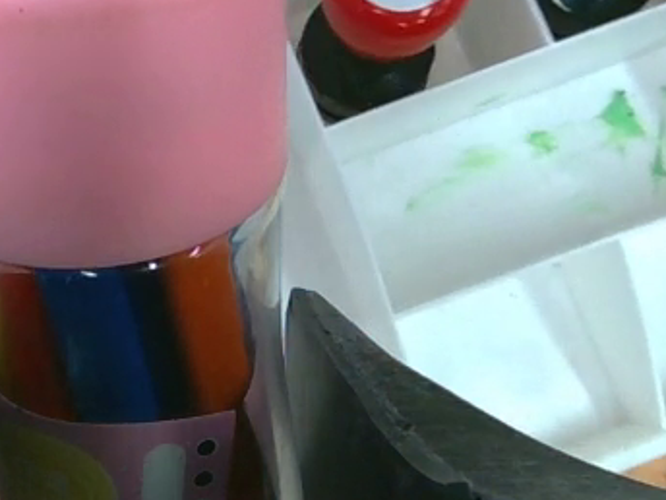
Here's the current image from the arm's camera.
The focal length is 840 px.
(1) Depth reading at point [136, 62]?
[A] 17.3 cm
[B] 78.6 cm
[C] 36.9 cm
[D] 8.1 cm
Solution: D
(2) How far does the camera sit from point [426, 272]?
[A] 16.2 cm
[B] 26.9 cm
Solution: B
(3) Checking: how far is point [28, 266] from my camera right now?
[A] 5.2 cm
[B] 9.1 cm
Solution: B
